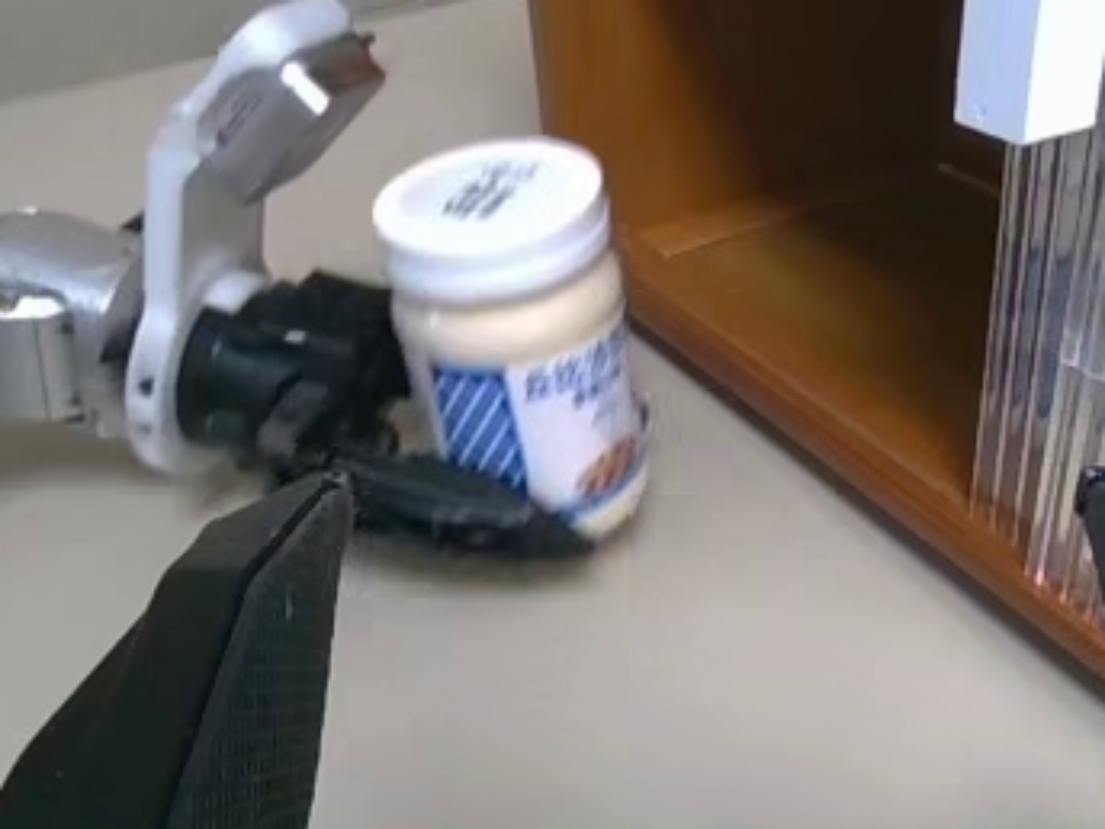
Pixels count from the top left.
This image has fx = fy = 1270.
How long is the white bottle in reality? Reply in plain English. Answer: Around 0.09 metres long.
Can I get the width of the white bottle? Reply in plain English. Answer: roughly 0.05 metres
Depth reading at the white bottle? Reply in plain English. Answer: I'd estimate 0.29 metres.
